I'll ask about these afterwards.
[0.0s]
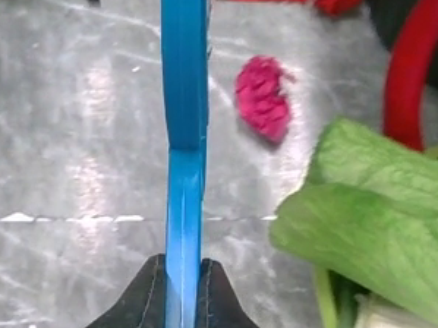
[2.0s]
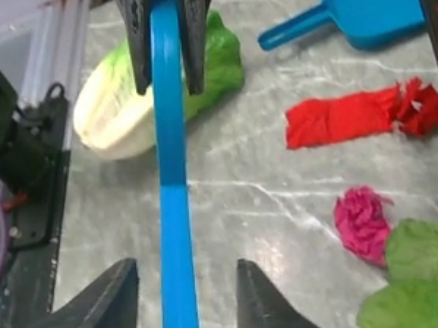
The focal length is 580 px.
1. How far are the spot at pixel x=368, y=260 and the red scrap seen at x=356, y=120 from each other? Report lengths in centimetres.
13.7
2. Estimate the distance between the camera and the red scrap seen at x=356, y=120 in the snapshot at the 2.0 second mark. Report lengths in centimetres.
51.3
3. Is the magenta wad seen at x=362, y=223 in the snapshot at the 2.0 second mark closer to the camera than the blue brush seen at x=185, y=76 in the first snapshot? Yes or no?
No
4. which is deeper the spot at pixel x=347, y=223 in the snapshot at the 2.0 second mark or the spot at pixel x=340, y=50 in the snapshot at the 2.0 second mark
spot at pixel x=340, y=50 in the snapshot at the 2.0 second mark
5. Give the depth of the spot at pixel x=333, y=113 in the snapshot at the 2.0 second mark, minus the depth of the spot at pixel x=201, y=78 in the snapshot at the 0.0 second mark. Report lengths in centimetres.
40.4
